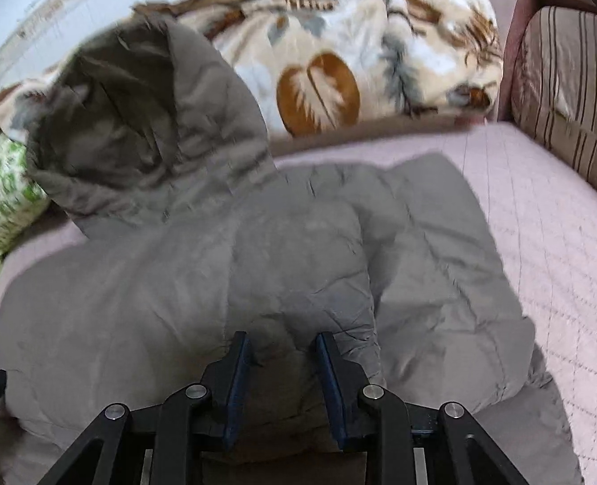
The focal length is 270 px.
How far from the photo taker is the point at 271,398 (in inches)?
3.93

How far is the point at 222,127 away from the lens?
0.245 meters

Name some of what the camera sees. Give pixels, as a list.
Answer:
- brown striped sofa cushion (575, 108)

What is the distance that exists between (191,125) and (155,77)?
7.2cm

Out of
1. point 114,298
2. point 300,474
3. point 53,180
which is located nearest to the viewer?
point 300,474

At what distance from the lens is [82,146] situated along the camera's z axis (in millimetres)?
241

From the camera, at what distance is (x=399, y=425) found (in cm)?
5.8

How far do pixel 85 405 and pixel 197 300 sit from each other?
9.3cm

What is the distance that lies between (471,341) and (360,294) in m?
0.061

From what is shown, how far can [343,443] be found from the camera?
0.059m

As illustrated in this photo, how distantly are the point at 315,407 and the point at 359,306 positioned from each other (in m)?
0.047

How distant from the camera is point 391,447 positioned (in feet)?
0.164

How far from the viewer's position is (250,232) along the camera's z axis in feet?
0.534

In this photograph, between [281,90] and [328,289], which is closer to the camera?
[328,289]

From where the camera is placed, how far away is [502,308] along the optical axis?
0.114 metres

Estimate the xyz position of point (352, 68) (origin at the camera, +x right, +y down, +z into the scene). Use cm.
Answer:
(7.2, -22.6, 29.8)

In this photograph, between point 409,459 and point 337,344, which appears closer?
point 409,459

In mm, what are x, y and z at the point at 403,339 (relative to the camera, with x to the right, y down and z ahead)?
(48, 43, 112)
